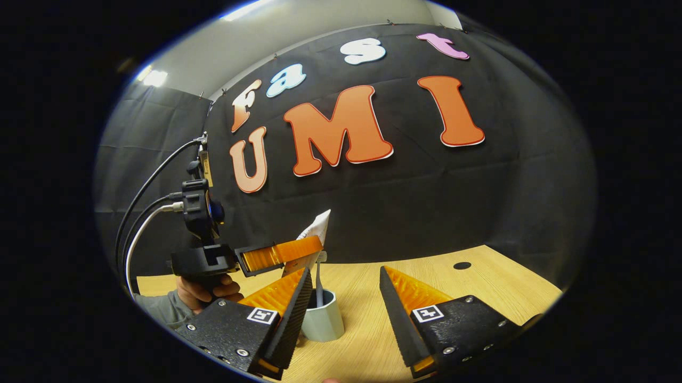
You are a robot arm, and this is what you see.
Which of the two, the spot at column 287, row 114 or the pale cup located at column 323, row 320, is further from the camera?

spot at column 287, row 114

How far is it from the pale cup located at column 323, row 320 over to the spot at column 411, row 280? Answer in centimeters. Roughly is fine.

16

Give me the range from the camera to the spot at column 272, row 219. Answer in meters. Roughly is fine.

0.72

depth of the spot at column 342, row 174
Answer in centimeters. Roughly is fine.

57

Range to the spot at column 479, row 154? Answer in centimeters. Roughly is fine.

39

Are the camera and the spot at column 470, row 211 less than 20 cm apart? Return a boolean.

False

